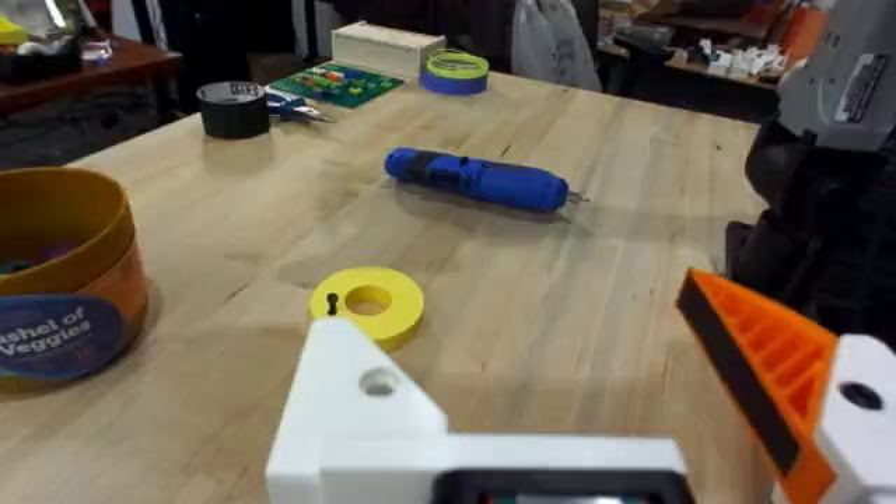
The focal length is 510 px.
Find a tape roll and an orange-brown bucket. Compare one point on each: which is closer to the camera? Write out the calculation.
Tape roll: at (368, 284), depth ≈ 42.0 cm
Orange-brown bucket: at (73, 282), depth ≈ 30.1 cm
Comparison: 30.1 < 42.0
Answer: orange-brown bucket
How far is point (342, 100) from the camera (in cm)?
80.3
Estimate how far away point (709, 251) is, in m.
0.525
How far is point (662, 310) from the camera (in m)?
0.445
